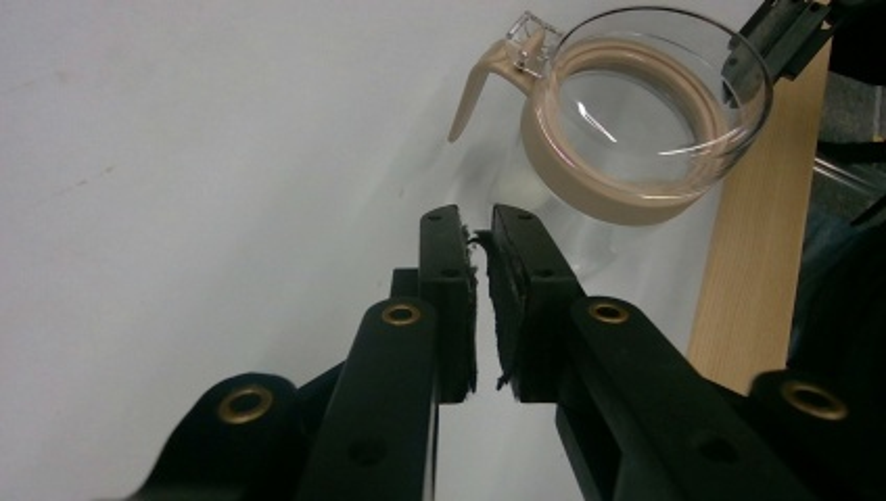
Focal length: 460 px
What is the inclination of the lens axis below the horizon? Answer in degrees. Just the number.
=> 66
